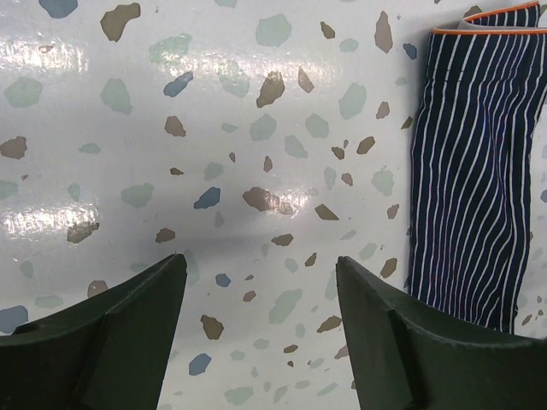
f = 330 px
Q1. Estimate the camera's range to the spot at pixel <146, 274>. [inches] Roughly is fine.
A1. Around 5 inches

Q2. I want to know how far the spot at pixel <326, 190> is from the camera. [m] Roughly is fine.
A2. Around 0.20 meters

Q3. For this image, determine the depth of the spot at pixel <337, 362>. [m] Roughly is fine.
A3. Around 0.24 meters

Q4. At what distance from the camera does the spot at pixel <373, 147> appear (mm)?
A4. Around 204 millimeters

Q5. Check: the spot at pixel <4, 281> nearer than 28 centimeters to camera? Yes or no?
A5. Yes

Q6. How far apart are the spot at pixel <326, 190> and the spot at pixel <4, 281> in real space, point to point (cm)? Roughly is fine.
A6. Around 17 centimeters

